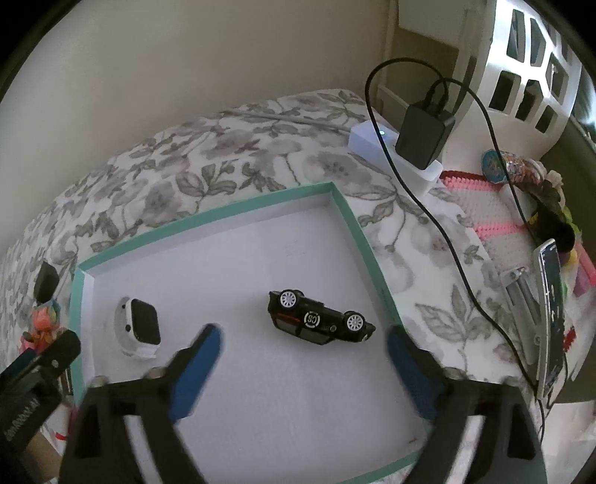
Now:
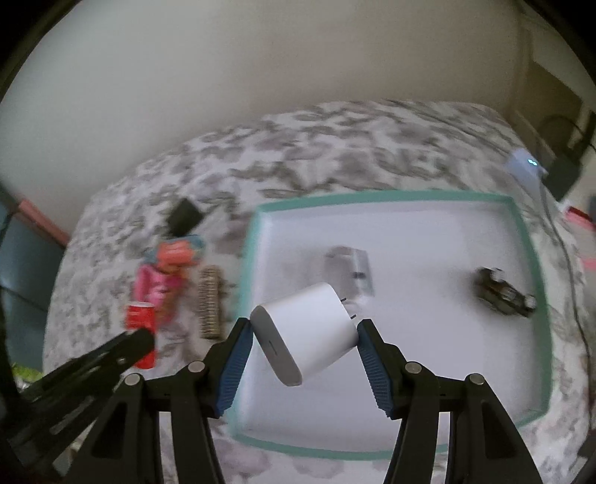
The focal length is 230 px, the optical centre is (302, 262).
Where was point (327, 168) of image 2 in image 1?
[136, 209]
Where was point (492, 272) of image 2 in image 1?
[280, 295]
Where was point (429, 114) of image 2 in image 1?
[260, 115]
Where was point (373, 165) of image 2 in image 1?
[176, 194]
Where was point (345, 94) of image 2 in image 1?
[182, 116]
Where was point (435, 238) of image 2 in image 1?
[226, 263]
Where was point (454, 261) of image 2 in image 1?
[249, 287]
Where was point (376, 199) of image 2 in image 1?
[159, 236]
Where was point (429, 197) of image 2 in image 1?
[212, 217]
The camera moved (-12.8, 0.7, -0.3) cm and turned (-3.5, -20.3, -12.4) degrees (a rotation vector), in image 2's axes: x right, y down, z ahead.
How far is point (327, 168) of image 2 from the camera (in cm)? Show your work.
In image 1: (136, 209)
Lens distortion: too large to triangulate
Estimated depth ≈ 27.2 cm
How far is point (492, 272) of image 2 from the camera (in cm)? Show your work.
In image 1: (280, 295)
Lens distortion: too large to triangulate
Estimated depth ≈ 14.4 cm
